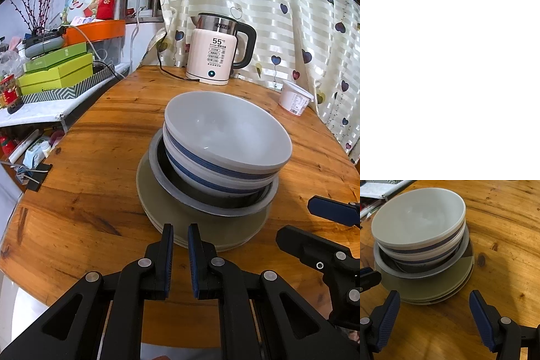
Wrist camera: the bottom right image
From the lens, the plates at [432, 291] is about seventeen centimetres away.
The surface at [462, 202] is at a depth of fourteen centimetres.
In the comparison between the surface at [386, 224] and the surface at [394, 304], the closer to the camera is the surface at [394, 304].
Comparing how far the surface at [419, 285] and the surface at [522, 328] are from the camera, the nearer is the surface at [522, 328].
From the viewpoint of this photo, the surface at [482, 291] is nineteen centimetres away.
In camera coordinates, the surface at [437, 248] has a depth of thirteen centimetres.
